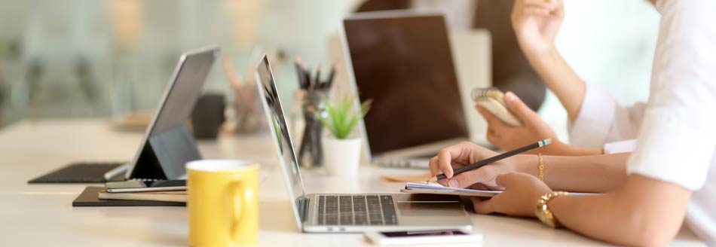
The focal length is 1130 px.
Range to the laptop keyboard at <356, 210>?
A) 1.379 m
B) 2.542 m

A

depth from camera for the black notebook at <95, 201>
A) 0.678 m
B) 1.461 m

B

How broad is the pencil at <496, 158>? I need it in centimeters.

0.6 cm

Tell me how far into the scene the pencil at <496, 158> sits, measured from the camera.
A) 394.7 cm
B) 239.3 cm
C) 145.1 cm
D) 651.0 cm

C

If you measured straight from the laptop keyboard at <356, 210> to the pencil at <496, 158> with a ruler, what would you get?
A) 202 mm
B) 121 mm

A

